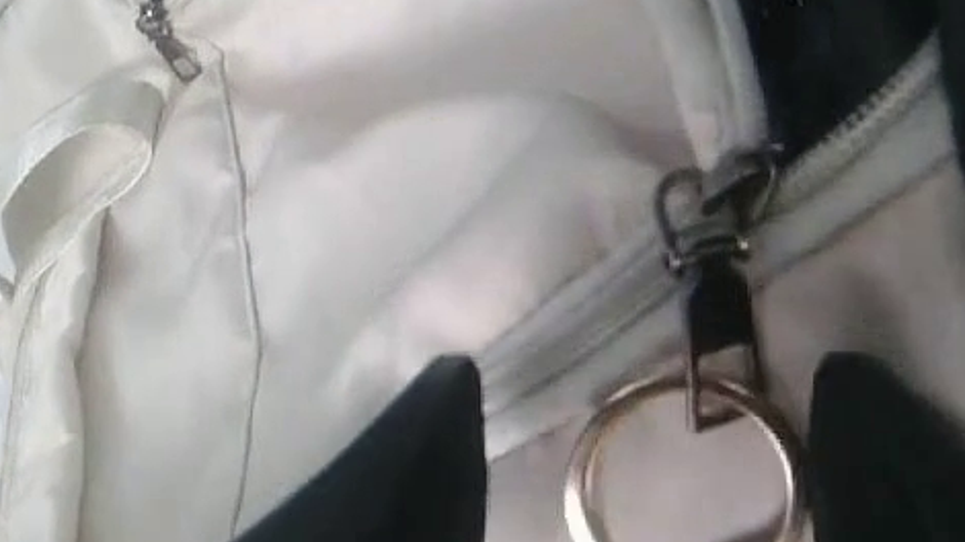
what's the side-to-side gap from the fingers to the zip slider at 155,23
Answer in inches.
Looks like 7.2 in to the left.

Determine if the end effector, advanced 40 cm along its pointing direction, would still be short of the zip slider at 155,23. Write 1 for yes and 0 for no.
0

